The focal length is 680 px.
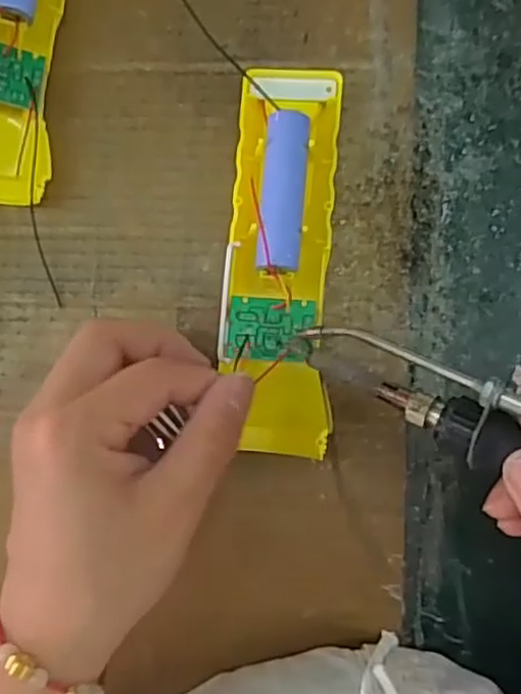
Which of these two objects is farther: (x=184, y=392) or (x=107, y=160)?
(x=107, y=160)

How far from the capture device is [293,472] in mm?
301

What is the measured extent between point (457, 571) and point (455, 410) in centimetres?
10.8

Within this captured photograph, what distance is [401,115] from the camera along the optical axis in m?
0.30

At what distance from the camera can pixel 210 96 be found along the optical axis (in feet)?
0.99

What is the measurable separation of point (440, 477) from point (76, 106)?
0.23 metres

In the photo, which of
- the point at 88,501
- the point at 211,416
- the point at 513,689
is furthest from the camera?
the point at 513,689

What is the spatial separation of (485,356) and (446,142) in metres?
0.09

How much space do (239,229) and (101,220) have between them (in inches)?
2.66

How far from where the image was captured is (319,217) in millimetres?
281

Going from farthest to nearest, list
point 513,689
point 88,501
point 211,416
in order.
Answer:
point 513,689
point 211,416
point 88,501

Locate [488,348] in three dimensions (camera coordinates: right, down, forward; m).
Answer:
(0.098, 0.001, 0.302)

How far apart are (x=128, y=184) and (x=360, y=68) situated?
0.371 feet

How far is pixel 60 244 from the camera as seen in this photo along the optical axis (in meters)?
0.30

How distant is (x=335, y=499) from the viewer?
0.30 meters

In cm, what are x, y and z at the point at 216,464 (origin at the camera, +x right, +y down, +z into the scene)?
(-1.6, 4.1, 23.7)

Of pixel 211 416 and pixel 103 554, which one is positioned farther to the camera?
pixel 211 416

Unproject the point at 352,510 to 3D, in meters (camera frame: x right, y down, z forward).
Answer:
(0.039, 0.071, 0.297)

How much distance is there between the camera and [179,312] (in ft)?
1.00

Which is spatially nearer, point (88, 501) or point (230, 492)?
point (88, 501)

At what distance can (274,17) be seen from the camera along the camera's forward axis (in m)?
0.30

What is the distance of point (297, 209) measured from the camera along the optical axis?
277 mm

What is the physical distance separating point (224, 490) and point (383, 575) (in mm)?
77
